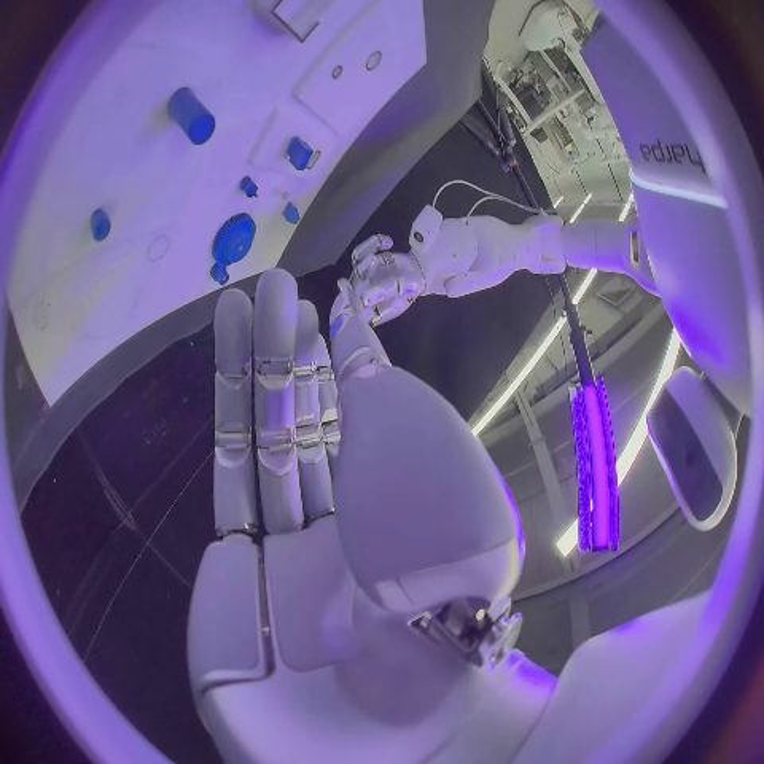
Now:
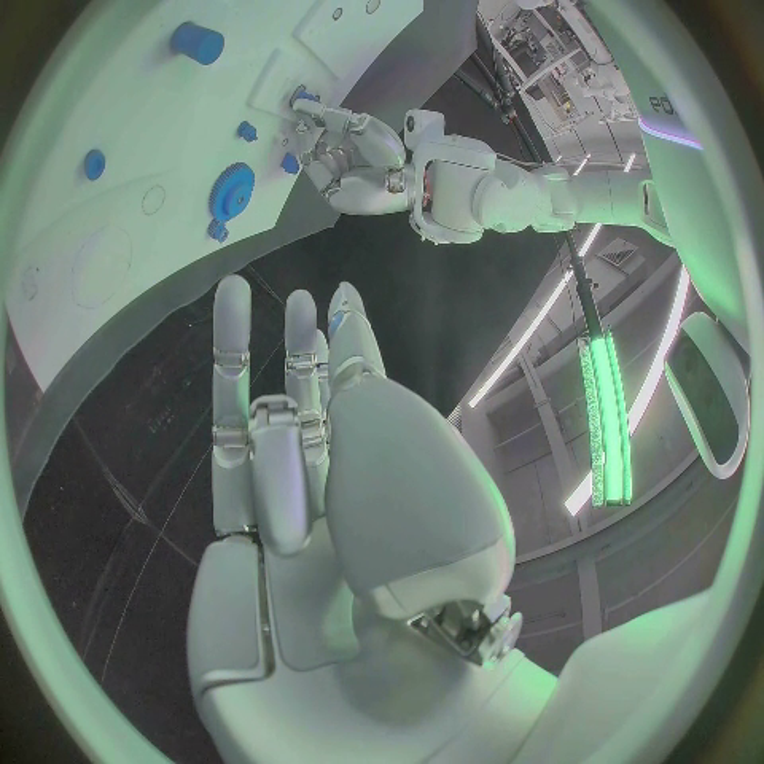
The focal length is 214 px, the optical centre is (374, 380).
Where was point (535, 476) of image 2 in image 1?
[529, 514]
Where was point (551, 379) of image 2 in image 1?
[546, 418]
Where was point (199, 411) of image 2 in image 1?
[195, 428]
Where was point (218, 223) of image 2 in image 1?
[220, 267]
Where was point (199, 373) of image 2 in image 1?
[197, 391]
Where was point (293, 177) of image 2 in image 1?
[293, 225]
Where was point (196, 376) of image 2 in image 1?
[194, 393]
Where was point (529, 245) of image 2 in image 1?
[525, 286]
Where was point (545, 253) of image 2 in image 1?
[542, 294]
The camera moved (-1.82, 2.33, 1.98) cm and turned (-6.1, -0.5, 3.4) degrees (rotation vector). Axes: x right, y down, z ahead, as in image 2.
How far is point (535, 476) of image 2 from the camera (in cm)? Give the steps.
In image 1: (529, 514)
Lens distortion: too large to triangulate
Estimated depth ≈ 223.3 cm
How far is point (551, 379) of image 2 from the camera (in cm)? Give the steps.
In image 1: (546, 418)
Lens distortion: too large to triangulate
Estimated depth ≈ 231.4 cm
